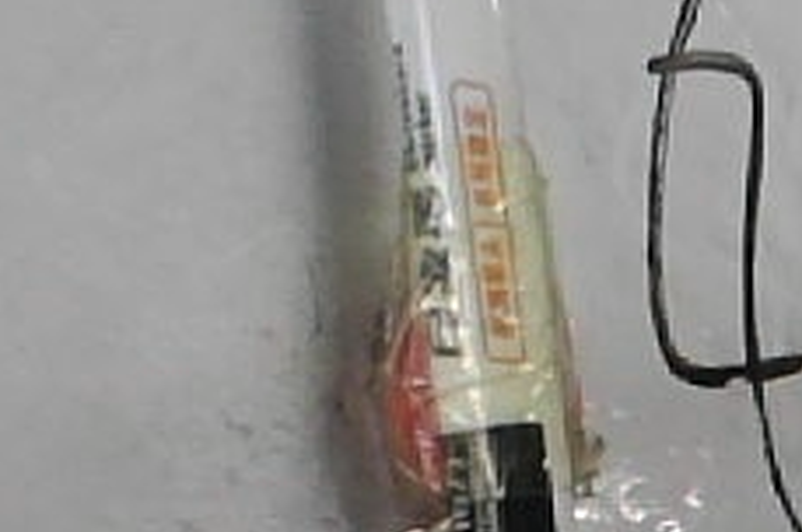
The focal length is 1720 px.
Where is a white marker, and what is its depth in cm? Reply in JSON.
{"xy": [488, 306], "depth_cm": 20.4}
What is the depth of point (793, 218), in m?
0.277
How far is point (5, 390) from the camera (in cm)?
18.7
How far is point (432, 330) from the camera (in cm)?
20.6
